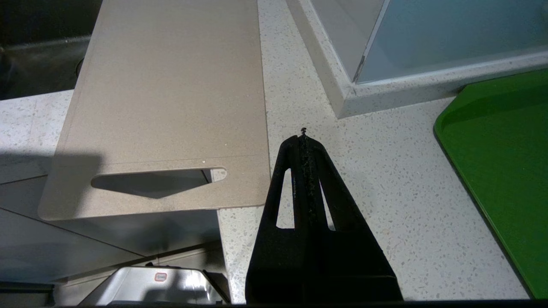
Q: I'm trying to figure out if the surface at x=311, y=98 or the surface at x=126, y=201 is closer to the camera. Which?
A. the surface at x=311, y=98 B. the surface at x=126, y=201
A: B
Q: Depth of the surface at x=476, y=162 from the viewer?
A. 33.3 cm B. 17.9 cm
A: A
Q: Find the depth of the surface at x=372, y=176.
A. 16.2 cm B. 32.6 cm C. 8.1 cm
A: B
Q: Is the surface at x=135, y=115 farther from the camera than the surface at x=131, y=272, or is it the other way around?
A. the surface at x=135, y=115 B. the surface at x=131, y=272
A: B
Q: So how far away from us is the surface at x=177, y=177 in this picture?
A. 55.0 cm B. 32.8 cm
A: B
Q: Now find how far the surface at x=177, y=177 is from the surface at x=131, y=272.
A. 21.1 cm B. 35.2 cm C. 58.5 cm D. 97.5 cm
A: C
